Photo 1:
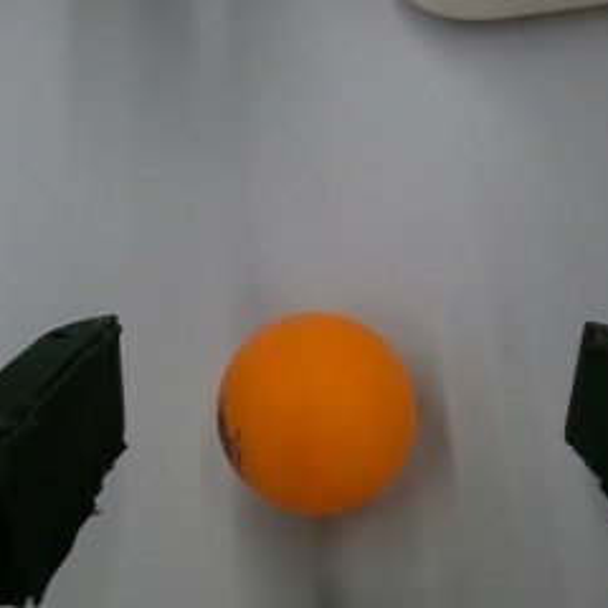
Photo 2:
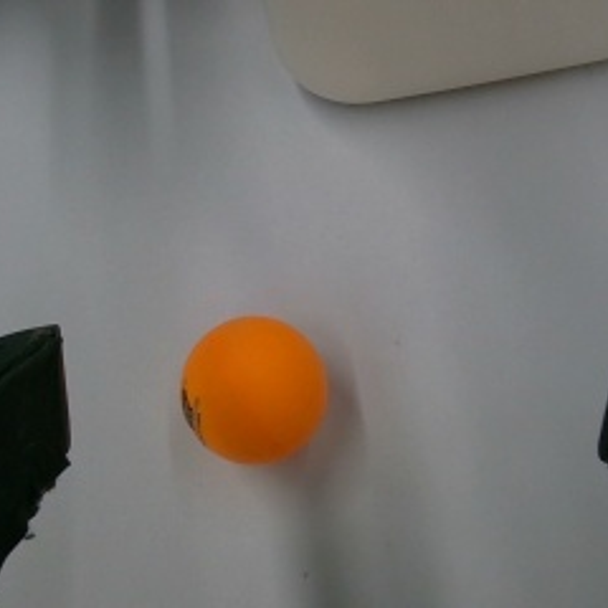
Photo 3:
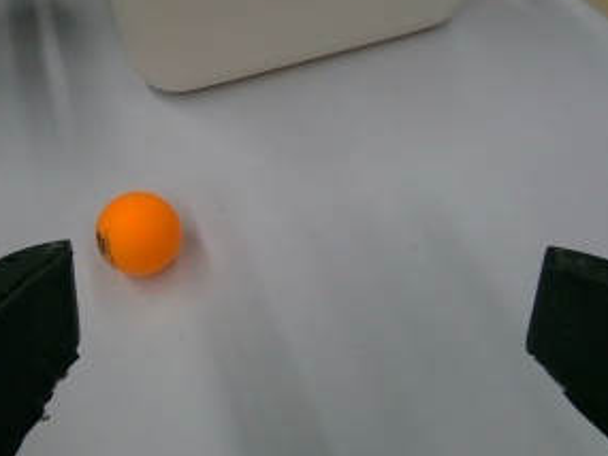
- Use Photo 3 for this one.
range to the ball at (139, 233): 0.208 meters
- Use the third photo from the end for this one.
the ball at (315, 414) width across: 0.038 meters
